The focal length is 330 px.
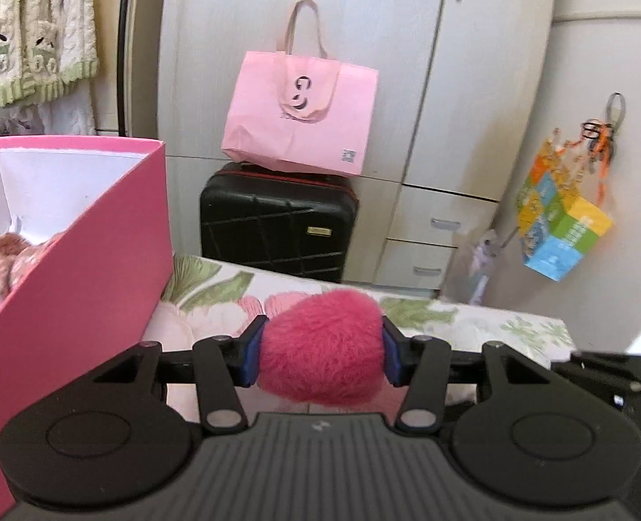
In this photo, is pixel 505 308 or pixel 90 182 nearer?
pixel 90 182

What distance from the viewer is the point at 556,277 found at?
582 mm

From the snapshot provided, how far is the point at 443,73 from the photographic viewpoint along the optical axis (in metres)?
0.71

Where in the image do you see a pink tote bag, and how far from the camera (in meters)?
(300, 118), 0.676 meters

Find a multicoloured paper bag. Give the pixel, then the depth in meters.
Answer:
[559,229], 0.514 meters

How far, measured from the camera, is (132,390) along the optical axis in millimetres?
65

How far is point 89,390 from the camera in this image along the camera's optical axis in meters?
0.06

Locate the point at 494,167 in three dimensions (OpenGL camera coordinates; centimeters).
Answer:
(52.5, 27.3, -87.2)

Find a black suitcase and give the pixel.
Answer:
(277, 220)

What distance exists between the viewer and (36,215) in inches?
8.81

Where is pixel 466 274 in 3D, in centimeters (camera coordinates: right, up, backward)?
(46.6, -4.9, -98.7)

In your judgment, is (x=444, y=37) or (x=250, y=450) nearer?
(x=250, y=450)

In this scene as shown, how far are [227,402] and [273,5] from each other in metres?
0.85

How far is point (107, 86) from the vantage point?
2.597 feet

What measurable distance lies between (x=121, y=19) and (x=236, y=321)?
641 mm

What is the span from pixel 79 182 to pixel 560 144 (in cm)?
83.5

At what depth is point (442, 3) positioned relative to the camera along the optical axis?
23.61 inches

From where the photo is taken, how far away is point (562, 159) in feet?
1.77

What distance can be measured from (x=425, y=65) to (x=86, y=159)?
0.80m
